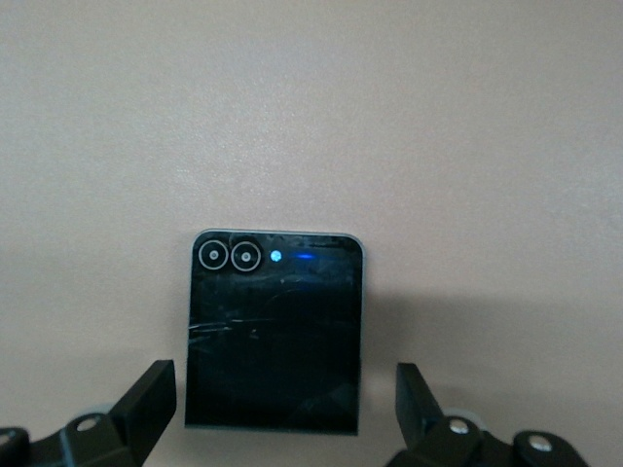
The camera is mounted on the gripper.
The slim black phone is approximately 2.8 inches in width.
